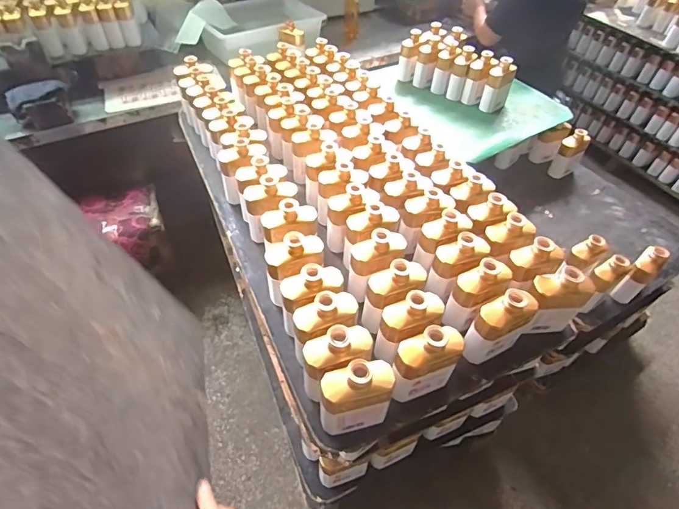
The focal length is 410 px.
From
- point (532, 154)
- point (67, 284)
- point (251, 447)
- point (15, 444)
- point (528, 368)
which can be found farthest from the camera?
point (532, 154)

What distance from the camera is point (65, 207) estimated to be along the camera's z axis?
24.10 inches

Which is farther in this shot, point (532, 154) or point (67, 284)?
point (532, 154)

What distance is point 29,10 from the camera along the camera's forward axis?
4.579 feet

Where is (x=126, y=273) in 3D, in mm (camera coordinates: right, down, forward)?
(-352, 31, 675)

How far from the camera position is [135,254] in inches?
55.86

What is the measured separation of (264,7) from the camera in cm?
201.2

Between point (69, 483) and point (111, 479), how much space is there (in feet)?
0.181

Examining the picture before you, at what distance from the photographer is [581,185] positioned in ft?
5.074

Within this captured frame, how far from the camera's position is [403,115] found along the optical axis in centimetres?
114.6

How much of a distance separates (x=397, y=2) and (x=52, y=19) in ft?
5.420

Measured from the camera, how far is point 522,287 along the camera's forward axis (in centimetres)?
84.7

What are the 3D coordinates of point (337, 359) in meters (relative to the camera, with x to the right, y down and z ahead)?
(-0.003, 0.170, 0.661)

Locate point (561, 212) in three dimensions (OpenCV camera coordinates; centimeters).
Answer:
(80.1, -15.1, 147.6)

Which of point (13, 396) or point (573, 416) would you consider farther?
point (573, 416)

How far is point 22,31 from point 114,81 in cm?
32.7

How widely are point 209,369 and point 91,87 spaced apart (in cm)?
120.5

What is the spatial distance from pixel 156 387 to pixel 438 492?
41.02 inches

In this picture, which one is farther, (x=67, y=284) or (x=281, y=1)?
(x=281, y=1)

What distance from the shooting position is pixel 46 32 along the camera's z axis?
1.437 m

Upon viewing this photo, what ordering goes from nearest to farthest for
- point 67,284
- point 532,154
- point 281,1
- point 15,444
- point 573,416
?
1. point 15,444
2. point 67,284
3. point 573,416
4. point 532,154
5. point 281,1

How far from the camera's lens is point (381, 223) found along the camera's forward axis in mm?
886

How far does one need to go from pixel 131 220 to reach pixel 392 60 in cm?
134.9
